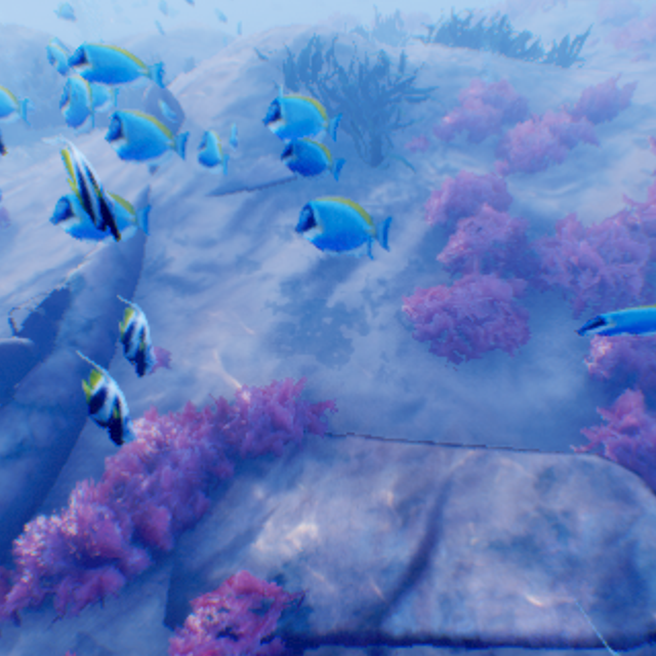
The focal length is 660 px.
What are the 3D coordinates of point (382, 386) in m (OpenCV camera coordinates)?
(0.67, 0.72, 8.16)

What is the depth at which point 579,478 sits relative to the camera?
224 inches

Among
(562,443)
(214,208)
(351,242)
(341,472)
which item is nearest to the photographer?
(351,242)

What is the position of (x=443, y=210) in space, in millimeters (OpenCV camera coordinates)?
(1717, -1756, 9691)

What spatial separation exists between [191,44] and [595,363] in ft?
58.5

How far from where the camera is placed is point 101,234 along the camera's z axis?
190 inches

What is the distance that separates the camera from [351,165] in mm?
11128

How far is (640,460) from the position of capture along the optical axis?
7.44 m

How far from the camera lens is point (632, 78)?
14.5 metres

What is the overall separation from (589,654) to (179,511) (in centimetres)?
387

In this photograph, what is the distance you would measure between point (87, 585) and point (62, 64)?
4.60m

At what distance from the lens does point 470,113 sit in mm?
11956

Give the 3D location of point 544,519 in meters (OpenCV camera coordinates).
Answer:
(1.79, 1.58, 5.48)

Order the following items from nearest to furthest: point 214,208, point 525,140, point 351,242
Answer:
point 351,242 < point 214,208 < point 525,140

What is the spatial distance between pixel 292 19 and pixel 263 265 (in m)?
41.1

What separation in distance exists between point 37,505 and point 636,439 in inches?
256

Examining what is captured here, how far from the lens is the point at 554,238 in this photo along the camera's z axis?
974 cm

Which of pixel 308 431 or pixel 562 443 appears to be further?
pixel 562 443

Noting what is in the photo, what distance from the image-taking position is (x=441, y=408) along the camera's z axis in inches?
317

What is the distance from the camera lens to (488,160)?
11.5 meters

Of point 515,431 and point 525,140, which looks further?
point 525,140

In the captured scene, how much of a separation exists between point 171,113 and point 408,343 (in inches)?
236

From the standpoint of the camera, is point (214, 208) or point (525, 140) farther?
point (525, 140)
